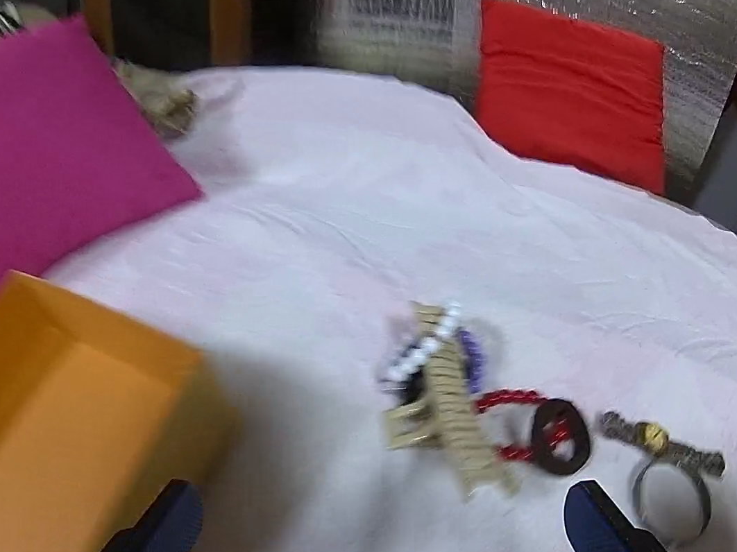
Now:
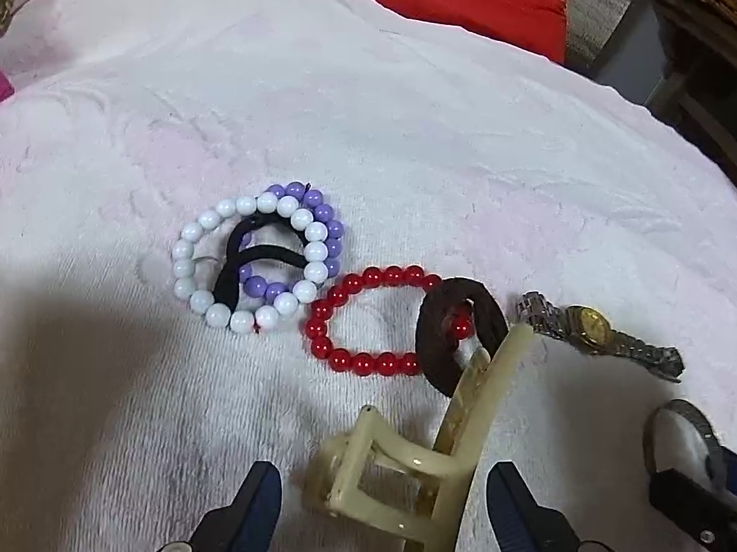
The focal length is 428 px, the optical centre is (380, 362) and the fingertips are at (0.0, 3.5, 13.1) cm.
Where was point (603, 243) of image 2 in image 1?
[672, 372]
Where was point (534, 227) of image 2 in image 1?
[620, 361]
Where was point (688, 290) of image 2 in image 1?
out of view
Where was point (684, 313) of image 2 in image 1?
[735, 425]
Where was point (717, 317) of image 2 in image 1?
out of view
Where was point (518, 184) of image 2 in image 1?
[611, 328]
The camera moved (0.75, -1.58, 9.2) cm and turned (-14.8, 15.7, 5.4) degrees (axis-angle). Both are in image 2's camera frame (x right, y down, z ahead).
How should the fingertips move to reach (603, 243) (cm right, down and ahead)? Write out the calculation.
In image 1: (672, 372)
Lens distortion: too large to triangulate
Depth ≈ 22.3 cm
Right of the camera ≈ 13.3 cm
Down from the camera ≈ -7.1 cm
Offset = (right, down, depth) − fingertips = (13.3, -7.1, 22.3) − (0.0, 3.5, 13.1) = (13.3, -10.6, 9.2) cm
Is that point where the fingertips would close? no
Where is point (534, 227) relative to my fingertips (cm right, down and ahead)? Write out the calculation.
In image 1: (620, 361)
Lens distortion: too large to triangulate
Depth ≈ 21.3 cm
Right of the camera ≈ 8.3 cm
Down from the camera ≈ -7.3 cm
Offset = (right, down, depth) − fingertips = (8.3, -7.3, 21.3) − (0.0, 3.5, 13.1) = (8.3, -10.8, 8.2) cm
Is that point where the fingertips would close? no
